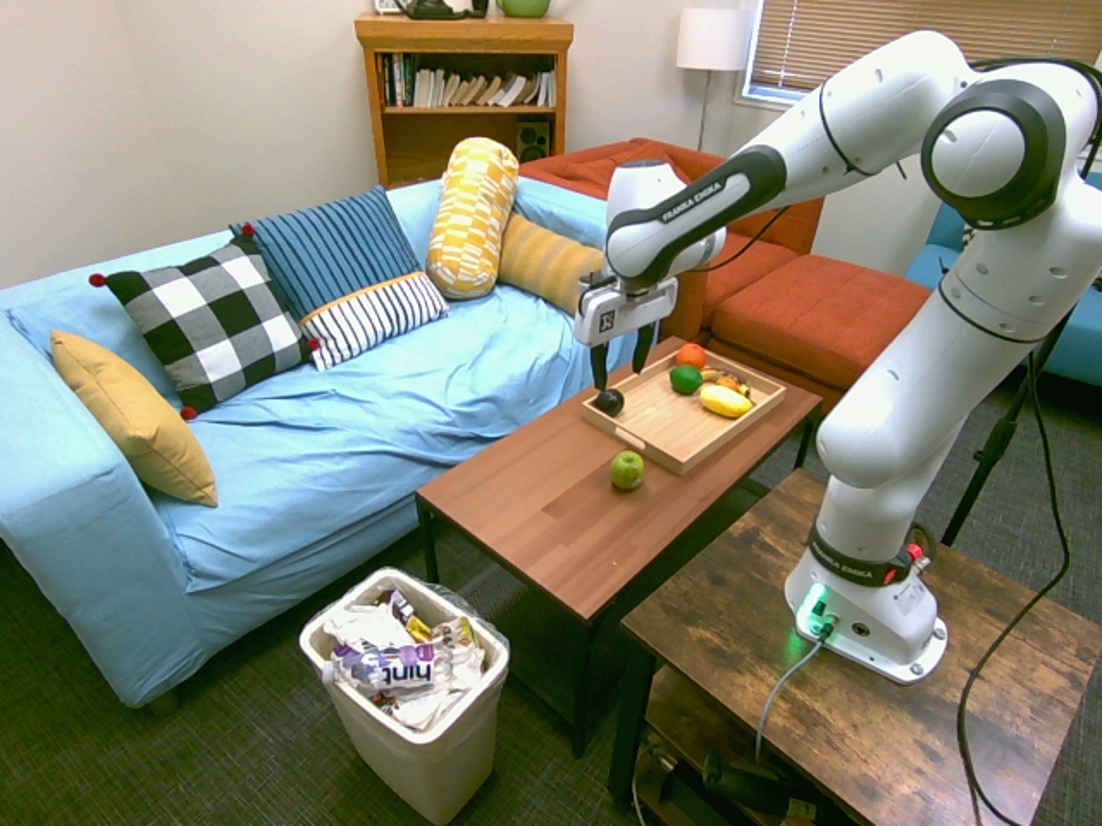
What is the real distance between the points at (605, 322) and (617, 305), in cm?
3.3
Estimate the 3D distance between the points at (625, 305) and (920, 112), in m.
0.472
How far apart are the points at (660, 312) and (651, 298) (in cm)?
3.7
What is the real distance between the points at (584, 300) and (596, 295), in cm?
2.3
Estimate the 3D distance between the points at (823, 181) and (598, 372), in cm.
46.0
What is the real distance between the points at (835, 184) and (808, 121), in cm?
7.6
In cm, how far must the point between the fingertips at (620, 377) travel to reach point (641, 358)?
4.7
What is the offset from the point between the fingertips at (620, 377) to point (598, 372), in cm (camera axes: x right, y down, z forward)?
-4.0, -0.6, -4.3
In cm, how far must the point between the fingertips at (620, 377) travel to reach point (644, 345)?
6.7
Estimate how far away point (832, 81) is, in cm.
70.1
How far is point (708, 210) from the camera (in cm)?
78.4
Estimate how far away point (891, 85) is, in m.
0.651
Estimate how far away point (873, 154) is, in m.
0.699
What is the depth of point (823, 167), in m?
0.724
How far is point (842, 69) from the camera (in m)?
0.698
